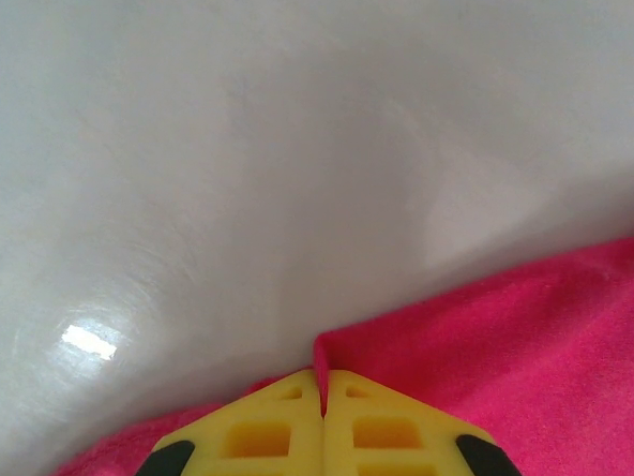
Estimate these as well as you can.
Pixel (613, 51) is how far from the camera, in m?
0.077 meters.
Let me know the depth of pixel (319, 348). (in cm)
9.0 centimeters.
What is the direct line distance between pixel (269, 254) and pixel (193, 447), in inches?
1.5 inches.
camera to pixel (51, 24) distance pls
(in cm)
7.2 centimeters.
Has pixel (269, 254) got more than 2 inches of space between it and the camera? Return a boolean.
True
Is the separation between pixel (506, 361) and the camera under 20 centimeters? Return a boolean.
True
